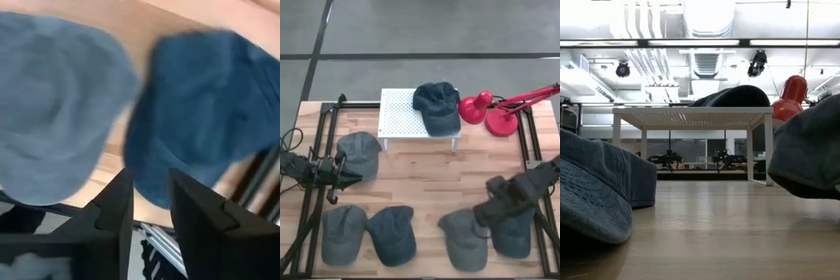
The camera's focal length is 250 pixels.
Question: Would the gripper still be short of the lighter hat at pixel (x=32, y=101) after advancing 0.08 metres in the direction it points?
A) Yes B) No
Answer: A) Yes

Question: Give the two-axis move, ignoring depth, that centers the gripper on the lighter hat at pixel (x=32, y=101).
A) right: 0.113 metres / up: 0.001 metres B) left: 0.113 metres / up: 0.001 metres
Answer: B) left: 0.113 metres / up: 0.001 metres

